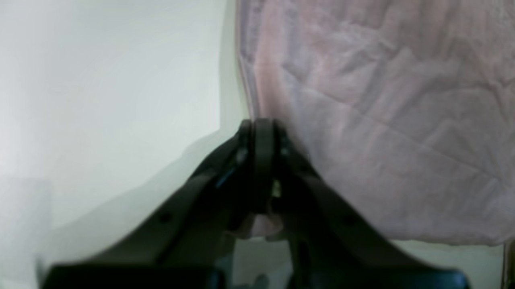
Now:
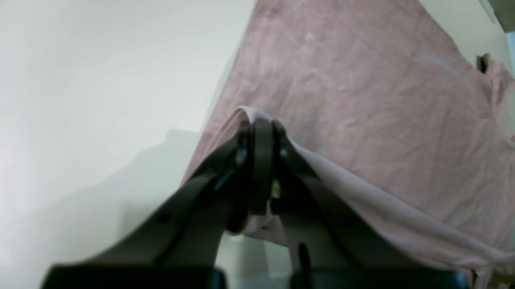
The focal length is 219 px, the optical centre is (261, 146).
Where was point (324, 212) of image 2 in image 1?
on the gripper
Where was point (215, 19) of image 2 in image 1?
out of view
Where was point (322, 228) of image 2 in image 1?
on the gripper
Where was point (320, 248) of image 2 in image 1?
on the gripper
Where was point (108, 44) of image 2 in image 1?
out of view
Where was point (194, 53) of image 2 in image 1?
out of view
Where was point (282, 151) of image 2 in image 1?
on the gripper
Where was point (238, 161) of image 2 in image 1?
on the gripper
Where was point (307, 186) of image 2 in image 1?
on the gripper
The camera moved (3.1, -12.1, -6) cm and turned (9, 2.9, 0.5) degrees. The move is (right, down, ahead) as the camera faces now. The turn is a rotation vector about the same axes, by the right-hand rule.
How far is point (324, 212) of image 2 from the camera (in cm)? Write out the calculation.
In image 1: it moves with the camera, so can't triangulate
Depth by eye ≈ 6.5 cm
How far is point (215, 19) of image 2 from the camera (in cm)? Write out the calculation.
In image 1: out of view, so can't triangulate
Depth by eye ≈ 18.2 cm
